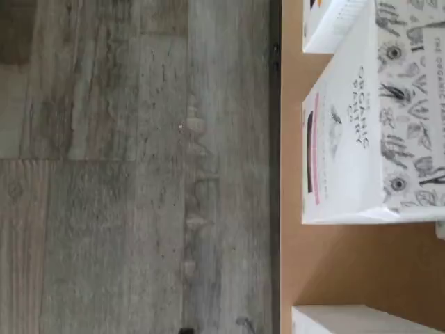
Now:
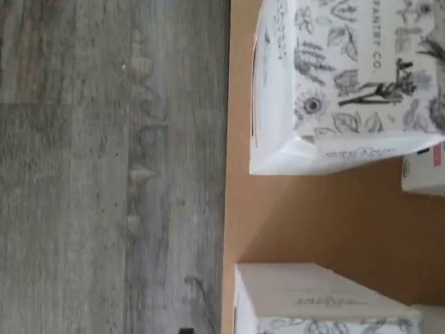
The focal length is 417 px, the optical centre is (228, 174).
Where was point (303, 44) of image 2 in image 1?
[387, 136]
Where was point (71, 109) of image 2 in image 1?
[134, 165]
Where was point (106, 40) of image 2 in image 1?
[165, 104]
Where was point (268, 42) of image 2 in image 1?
[338, 122]
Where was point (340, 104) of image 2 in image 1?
[420, 183]
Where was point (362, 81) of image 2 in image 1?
[436, 166]
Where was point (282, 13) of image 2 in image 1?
[362, 108]
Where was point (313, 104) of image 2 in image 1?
[398, 183]
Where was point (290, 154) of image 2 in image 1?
[367, 217]
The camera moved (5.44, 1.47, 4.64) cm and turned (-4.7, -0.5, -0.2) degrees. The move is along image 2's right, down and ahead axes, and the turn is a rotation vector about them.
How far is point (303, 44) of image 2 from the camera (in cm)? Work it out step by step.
In image 1: (387, 136)
Lens distortion: small
Corrected for the turn = (387, 136) rotated by (4.7, 0.5, 0.2) degrees = (393, 102)
Shift in x = 393 - 303 = 90 px
Pixels from centre = 393 - 228 = 165 px
Depth = (focal length * move right - pixels from centre * move ahead) / shift = (417 * 5.44 - 165 * 4.64) / 90 = (2268.48 - 765.6) / 90 = 1502.88 / 90 = 16.7 cm
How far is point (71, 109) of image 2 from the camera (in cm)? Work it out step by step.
In image 1: (134, 165)
Lens distortion: small
Corrected for the turn = (134, 165) rotated by (4.7, 0.5, 0.2) degrees = (137, 130)
Shift in x = 137 - 71 = 66 px
Pixels from centre = 137 - 228 = -91 px
Depth = (focal length * move right - pixels from centre * move ahead) / shift = (417 * 5.44 - (-91) * 4.64) / 66 = (2268.48 - (-422.24)) / 66 = 2690.72 / 66 = 40.8 cm
